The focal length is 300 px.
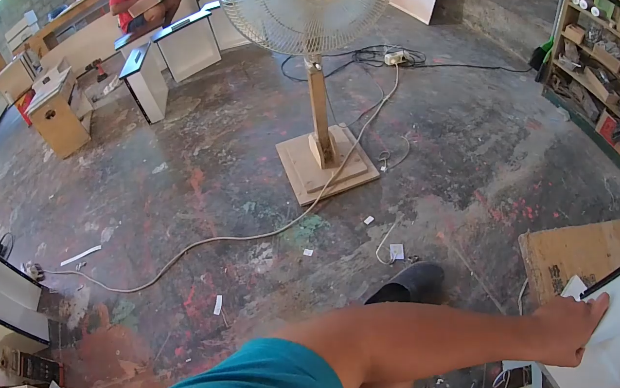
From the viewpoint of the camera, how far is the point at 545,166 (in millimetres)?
1015

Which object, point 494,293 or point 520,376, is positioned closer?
point 520,376

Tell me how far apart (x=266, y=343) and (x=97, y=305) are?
3.572ft

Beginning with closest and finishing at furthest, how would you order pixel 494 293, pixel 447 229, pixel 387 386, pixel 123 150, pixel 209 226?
pixel 387 386 → pixel 494 293 → pixel 447 229 → pixel 209 226 → pixel 123 150

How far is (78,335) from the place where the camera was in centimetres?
85.0

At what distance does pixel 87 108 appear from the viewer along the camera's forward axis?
177.9 centimetres

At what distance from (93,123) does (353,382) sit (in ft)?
7.54

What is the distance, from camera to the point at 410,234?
0.95 metres

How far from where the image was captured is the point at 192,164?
1296 millimetres

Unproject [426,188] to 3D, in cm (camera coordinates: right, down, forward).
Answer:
(43.0, -1.9, 105.2)

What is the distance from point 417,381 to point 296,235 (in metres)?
0.61

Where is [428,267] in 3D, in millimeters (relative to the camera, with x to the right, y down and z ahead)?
(335, 207, 782)

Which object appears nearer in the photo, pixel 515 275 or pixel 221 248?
pixel 515 275

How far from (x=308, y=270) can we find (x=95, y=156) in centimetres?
148.5

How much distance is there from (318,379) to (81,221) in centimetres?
151.4

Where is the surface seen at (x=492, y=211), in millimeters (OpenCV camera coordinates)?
(667, 64, 947)

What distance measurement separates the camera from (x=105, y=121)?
1.70 m

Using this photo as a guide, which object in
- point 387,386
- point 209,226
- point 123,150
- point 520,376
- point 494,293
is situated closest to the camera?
point 387,386

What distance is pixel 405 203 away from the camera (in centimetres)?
103.3

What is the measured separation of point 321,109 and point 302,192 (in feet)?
1.03

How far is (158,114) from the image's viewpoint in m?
1.48

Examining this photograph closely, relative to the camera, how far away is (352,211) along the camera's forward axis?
1050mm

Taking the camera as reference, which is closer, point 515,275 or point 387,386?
point 387,386
